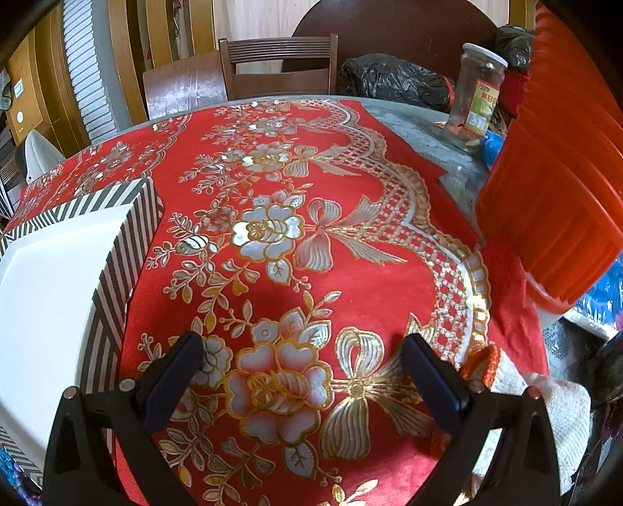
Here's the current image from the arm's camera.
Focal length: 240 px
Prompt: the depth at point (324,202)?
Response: 178 mm

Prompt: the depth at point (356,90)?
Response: 506 mm

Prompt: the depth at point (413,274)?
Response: 138 mm

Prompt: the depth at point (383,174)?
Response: 204 mm

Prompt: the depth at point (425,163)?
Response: 203 mm

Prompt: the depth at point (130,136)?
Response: 313 mm

